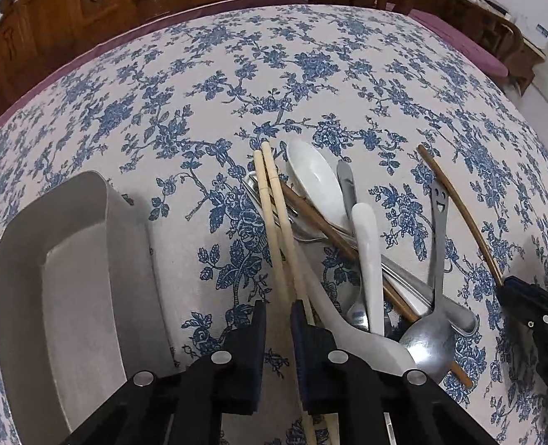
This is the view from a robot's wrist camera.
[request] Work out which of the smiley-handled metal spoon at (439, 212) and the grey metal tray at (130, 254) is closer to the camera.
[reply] the grey metal tray
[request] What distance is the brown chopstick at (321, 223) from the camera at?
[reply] 14.7 cm
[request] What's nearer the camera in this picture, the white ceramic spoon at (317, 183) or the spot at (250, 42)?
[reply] the white ceramic spoon at (317, 183)
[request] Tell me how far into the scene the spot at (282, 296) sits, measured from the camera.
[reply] 13.3 cm
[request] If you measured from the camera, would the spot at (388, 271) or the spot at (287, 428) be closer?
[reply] the spot at (287, 428)
